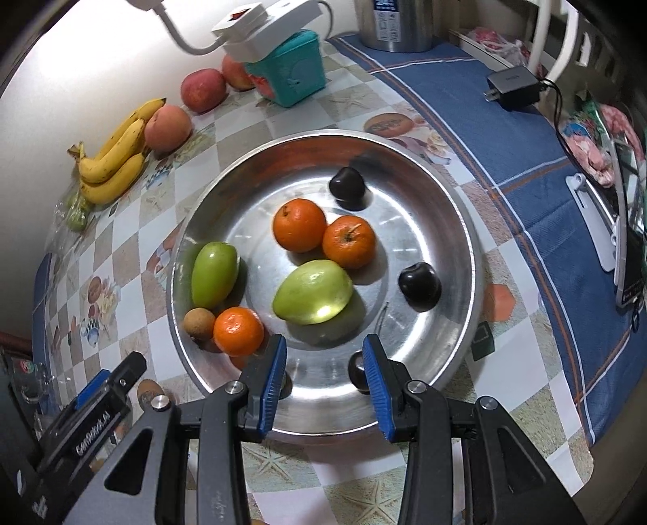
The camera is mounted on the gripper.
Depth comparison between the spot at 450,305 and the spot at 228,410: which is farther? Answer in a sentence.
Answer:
It's the spot at 450,305.
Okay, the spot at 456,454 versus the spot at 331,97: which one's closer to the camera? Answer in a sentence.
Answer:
The spot at 456,454 is closest.
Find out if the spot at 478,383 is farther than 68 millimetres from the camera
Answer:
Yes.
